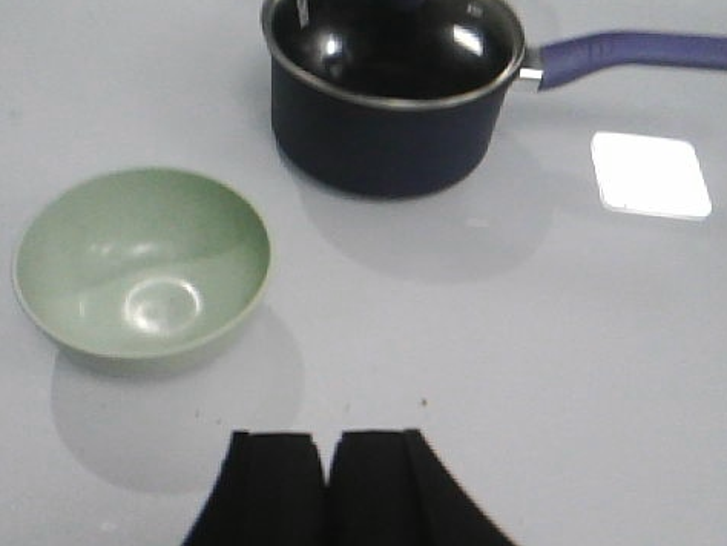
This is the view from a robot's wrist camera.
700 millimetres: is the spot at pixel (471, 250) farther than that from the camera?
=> no
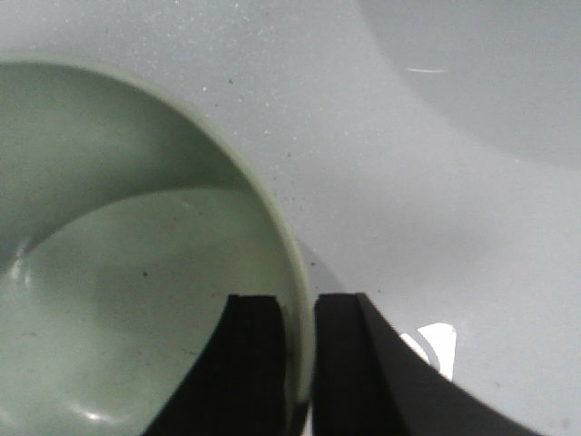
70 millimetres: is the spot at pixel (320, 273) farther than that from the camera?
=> yes
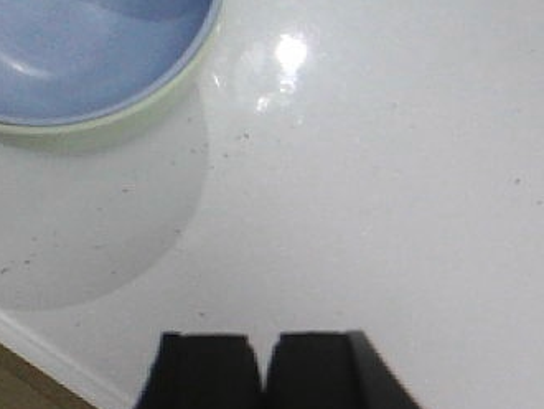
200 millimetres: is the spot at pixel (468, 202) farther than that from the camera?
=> yes
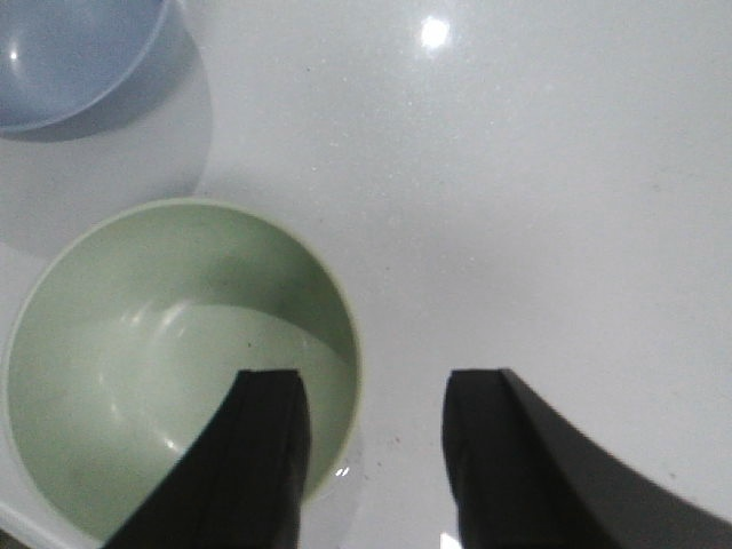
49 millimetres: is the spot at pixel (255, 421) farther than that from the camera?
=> yes
